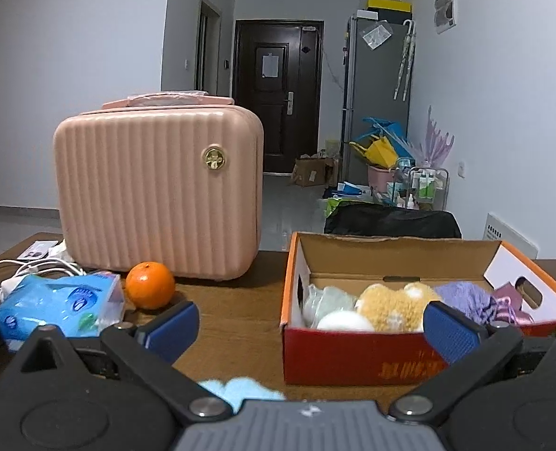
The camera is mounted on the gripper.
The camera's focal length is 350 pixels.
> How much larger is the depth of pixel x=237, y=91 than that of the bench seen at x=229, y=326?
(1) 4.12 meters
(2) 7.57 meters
1
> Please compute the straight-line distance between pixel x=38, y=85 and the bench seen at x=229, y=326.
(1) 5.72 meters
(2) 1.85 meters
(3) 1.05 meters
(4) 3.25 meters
4
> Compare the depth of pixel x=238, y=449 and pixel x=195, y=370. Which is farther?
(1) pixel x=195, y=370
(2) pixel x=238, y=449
1
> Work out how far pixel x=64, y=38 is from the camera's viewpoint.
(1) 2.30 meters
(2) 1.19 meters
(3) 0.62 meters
1
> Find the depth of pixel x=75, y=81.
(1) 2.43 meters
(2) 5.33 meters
1
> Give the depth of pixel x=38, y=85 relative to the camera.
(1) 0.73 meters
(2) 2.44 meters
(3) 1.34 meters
2
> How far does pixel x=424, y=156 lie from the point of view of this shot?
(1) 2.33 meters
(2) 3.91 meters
1
